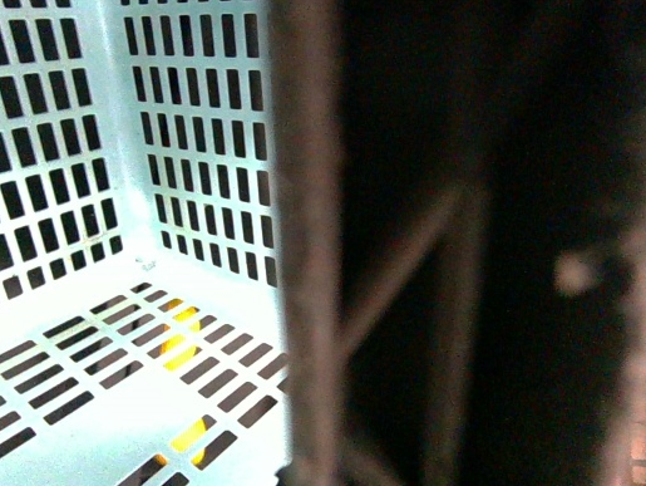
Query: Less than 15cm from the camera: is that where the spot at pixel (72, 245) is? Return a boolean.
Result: false
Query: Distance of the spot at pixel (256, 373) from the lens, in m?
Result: ~0.274m
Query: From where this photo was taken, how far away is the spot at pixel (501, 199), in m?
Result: ~0.090m
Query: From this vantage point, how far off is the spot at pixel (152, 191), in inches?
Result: ~13.0in
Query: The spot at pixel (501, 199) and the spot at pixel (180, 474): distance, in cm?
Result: ~21.1cm
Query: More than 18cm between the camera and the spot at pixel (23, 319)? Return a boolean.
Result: true
